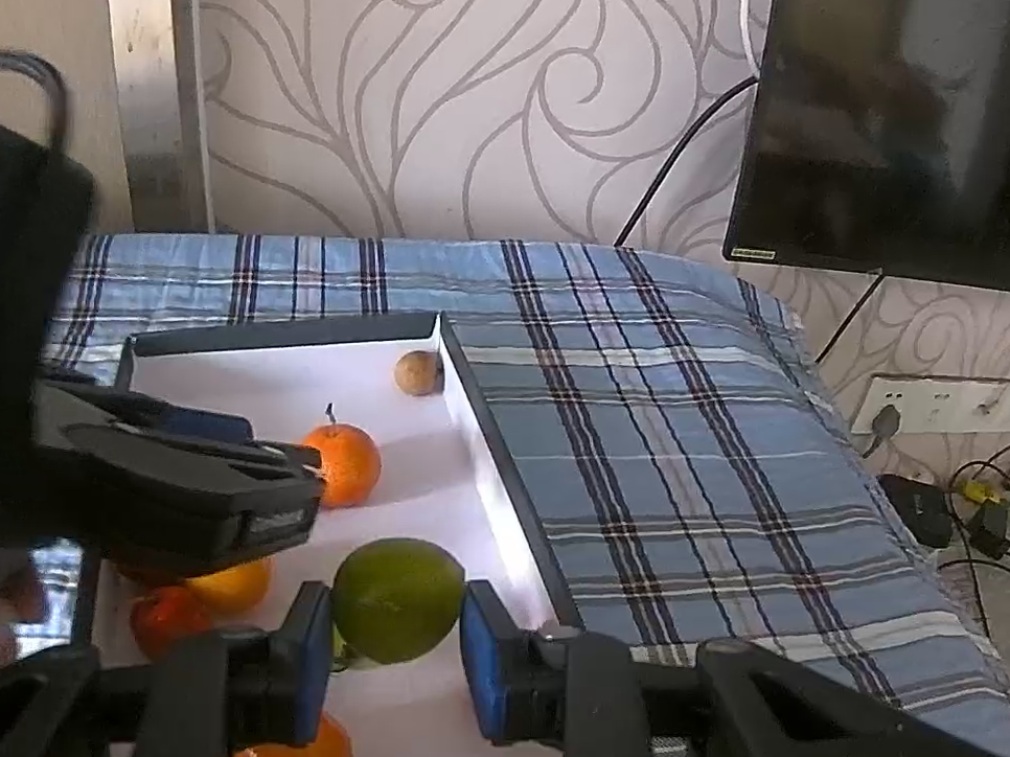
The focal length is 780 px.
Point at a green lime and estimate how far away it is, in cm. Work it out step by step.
Location: (398, 590)
Edge pixels: (398, 538), (398, 662)
Apparent size = 662 - 538 = 124 px
Actual size ≈ 2.3 cm
Depth = focal length × actual size / apparent size = 780 × 2.3 / 124 = 14.5 cm
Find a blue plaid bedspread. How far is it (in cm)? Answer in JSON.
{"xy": [694, 477], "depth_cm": 37.5}
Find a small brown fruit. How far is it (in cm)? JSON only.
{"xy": [421, 368], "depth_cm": 41.1}
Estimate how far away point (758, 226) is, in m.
0.589
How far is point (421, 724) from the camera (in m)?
0.260
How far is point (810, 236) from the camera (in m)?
0.593
